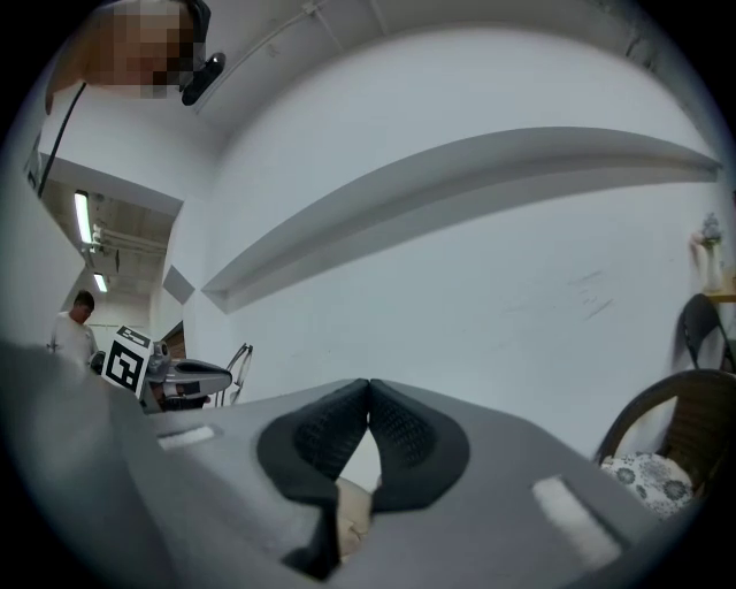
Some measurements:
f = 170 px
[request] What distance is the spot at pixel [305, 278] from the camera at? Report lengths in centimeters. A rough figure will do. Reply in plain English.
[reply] Along the camera's viewing axis, the spot at pixel [305, 278] is 69 centimeters out.
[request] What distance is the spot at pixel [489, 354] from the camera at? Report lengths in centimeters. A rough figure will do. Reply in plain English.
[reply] Along the camera's viewing axis, the spot at pixel [489, 354] is 42 centimeters out.
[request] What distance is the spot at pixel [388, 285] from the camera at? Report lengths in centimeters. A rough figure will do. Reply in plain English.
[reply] Along the camera's viewing axis, the spot at pixel [388, 285] is 55 centimeters out.
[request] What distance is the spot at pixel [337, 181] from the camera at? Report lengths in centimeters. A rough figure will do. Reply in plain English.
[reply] Along the camera's viewing axis, the spot at pixel [337, 181] is 46 centimeters out.
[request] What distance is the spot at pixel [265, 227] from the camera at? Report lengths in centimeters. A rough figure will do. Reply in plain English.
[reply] Along the camera's viewing axis, the spot at pixel [265, 227] is 57 centimeters out.
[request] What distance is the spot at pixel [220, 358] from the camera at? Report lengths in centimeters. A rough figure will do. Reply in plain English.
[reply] Along the camera's viewing axis, the spot at pixel [220, 358] is 81 centimeters out.
